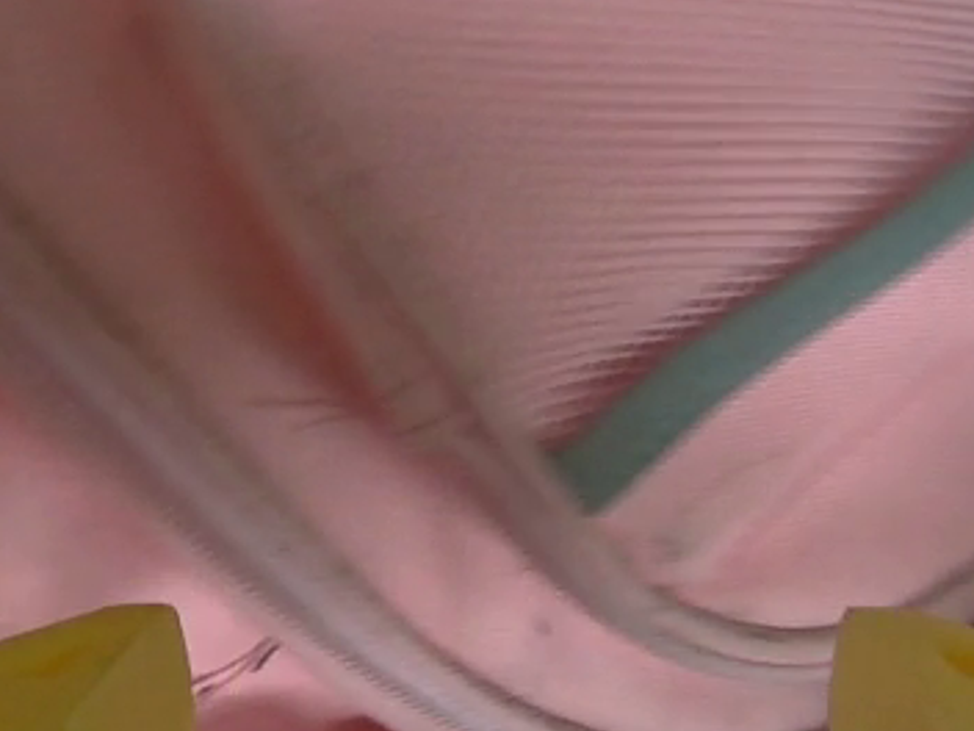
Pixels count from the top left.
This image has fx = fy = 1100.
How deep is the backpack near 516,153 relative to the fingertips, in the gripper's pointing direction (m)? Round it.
0.04 meters.
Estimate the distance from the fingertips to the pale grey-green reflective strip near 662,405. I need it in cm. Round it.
4 centimeters.
